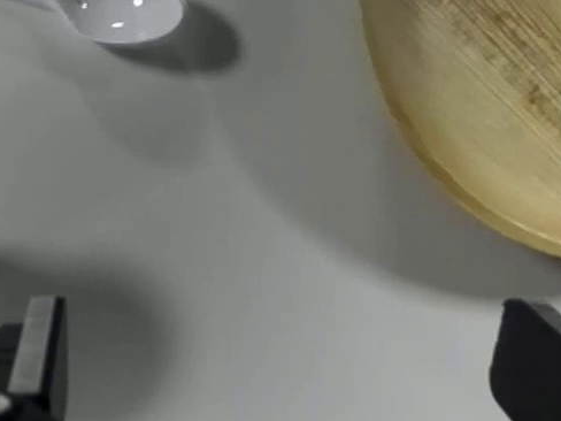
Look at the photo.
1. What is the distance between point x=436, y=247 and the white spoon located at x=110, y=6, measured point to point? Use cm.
Approximately 19.0 centimetres
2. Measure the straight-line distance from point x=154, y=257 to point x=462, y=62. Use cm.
Approximately 16.2 centimetres
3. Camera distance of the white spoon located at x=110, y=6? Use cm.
Approximately 34.3 centimetres
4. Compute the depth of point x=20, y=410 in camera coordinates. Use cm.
Approximately 10.7 centimetres
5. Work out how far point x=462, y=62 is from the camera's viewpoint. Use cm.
Approximately 37.4 centimetres
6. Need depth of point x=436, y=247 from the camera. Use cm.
Approximately 39.6 centimetres
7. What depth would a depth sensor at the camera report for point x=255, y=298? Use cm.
Approximately 37.1 centimetres
